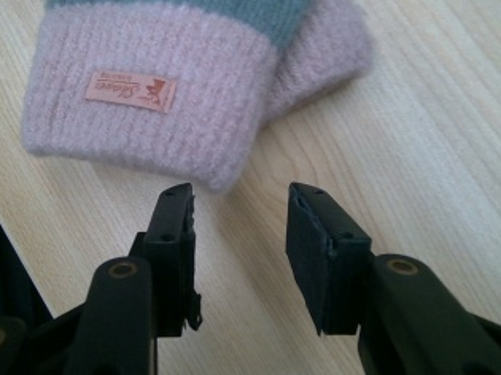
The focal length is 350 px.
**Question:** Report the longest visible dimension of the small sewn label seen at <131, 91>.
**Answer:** 2.7 cm

